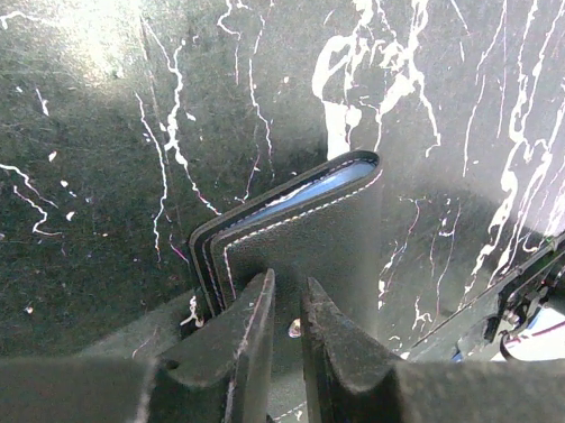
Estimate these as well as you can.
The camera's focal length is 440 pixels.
Give me the range from the camera to the card holder near (304, 242). Give it in centimetres.
=> 15.0 cm.
you're the gripper. is the blue-grey card near (327, 184) less than 2.4 cm from your fingertips?
=> No.
What's the left-right separation from the fingertips to the card holder near (304, 242) (centimetres)?
=> 0.7 cm to the right.
